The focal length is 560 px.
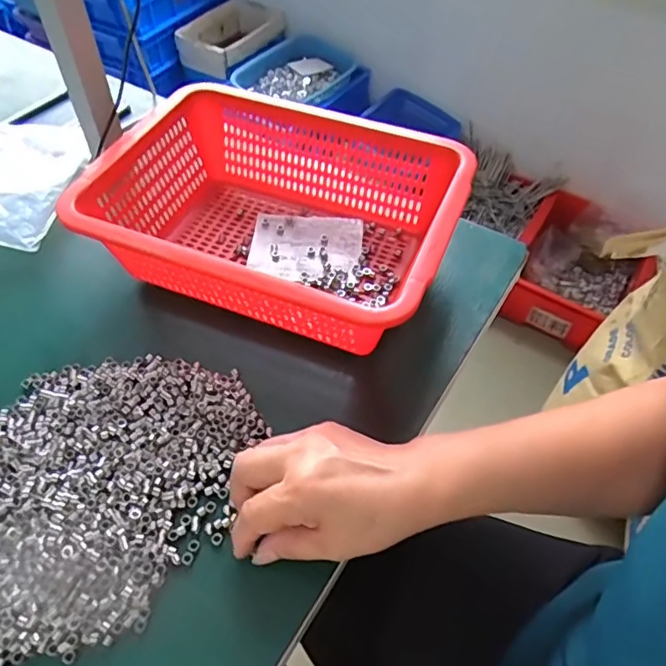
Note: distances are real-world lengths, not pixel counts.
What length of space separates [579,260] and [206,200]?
1298 millimetres

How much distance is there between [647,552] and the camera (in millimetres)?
262

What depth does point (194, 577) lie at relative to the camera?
366mm

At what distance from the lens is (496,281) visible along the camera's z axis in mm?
538

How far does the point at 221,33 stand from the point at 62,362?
190.3cm

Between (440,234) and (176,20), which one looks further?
(176,20)

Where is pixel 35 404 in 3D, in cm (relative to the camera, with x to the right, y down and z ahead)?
(-23.7, 5.7, 44.3)

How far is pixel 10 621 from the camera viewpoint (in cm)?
34.6

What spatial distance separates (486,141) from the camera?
1.948m

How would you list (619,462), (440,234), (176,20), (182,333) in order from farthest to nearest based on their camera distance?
(176,20) > (182,333) > (440,234) > (619,462)

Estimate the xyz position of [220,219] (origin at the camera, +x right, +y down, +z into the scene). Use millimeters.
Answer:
(-117, -118, 581)

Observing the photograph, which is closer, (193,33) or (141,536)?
(141,536)

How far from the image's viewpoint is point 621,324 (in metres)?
1.053

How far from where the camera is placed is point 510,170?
1721mm

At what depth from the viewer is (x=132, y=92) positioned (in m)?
0.735

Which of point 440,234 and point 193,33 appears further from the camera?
point 193,33

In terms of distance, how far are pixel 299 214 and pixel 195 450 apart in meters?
0.283

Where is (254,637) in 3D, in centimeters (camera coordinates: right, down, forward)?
(-4.8, 18.5, 33.9)

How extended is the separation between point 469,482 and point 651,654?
0.128 metres

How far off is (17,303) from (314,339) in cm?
27.9

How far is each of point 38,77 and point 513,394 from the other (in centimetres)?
121.5

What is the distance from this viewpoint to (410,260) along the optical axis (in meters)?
0.542

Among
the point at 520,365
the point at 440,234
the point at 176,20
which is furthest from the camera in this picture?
the point at 176,20
